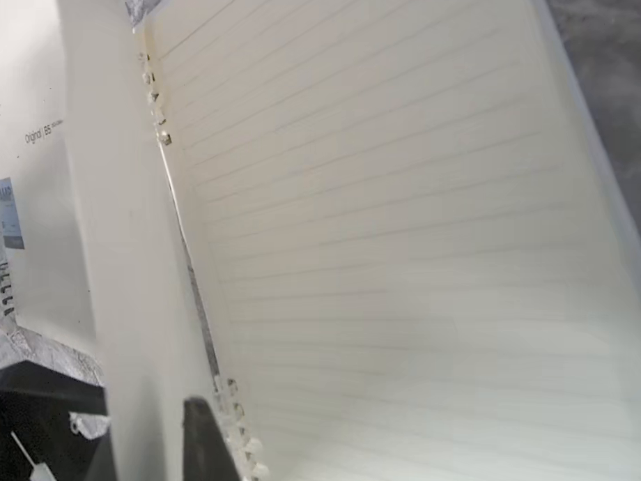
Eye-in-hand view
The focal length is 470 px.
the spot at (x=477, y=305) ↔ the spot at (x=499, y=276) distance (centimeters) = 1.0
the spot at (x=242, y=237)/the spot at (x=6, y=139) closer to camera = spot at (x=242, y=237)
sensor-to-spot at (x=554, y=342) distance (centimeters) = 14.1
the spot at (x=469, y=234) depth value (centimeters) = 14.4
lens-to-spot at (x=499, y=276) distance (centimeters) = 14.3
camera depth of the spot at (x=477, y=305) (centimeters) = 14.8
